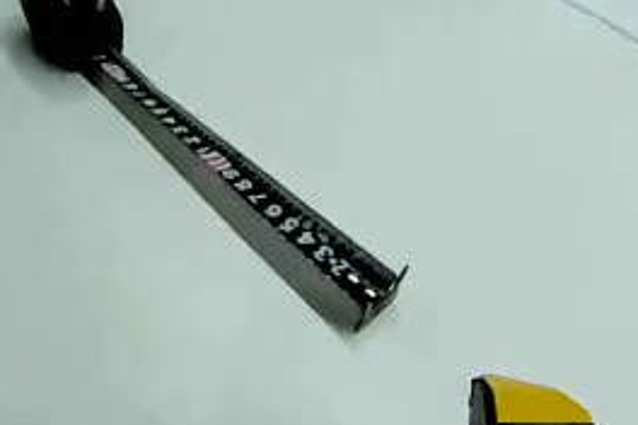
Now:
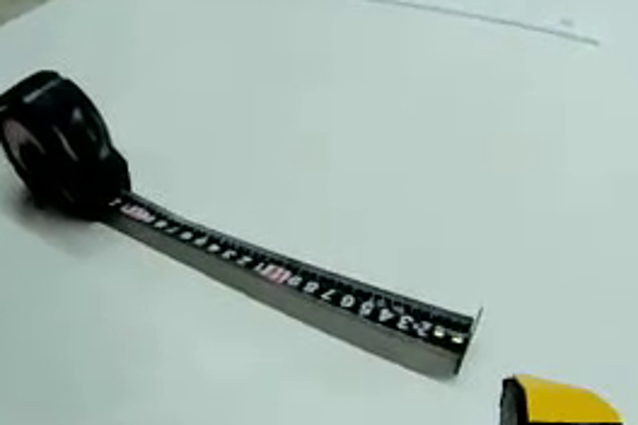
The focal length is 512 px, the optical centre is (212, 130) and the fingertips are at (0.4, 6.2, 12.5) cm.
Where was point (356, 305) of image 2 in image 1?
[280, 218]
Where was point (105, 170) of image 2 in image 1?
[98, 23]
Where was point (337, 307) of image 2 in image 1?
[260, 214]
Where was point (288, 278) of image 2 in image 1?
[226, 170]
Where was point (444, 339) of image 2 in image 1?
[356, 287]
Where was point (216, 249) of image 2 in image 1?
[171, 123]
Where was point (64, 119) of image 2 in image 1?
out of view
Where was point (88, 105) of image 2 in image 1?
out of view
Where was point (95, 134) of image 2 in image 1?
out of view
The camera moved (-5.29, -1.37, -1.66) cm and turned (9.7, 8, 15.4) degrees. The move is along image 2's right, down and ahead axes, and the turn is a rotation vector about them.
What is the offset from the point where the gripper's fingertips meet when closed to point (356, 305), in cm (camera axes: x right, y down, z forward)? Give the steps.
In image 1: (280, 218)
Lens distortion: too large to triangulate
Depth ≈ 22.0 cm
Right of the camera ≈ 6.6 cm
Down from the camera ≈ 8.1 cm
Offset = (right, down, depth) − fingertips = (6.6, 8.1, 22.0) − (0.4, 6.2, 12.5) = (6.2, 1.9, 9.5) cm
Between the fingers? no
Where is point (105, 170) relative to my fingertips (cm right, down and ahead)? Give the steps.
In image 1: (98, 23)
Lens distortion: small
Without the rotation = (98, 23) rotated by (-9.7, -8, -15.4) degrees = (9, 152)
Shift in x = 9 − 105 = -96 px
Pixels from centre = 9 − 212 = -203 px
Depth = (focal length × move right − pixels from centre × move ahead) / shift = (512 × (-5.29) − (-203) × (-1.66)) / (-96) = (-2708.48 − 336.98) / (-96) = -3045.46 / (-96) = 31.7 cm
Right of the camera ≈ -6.8 cm
Down from the camera ≈ 2.5 cm
Offset = (right, down, depth) − fingertips = (-6.8, 2.5, 31.7) − (0.4, 6.2, 12.5) = (-7.2, -3.7, 19.2) cm
Between the fingers? no
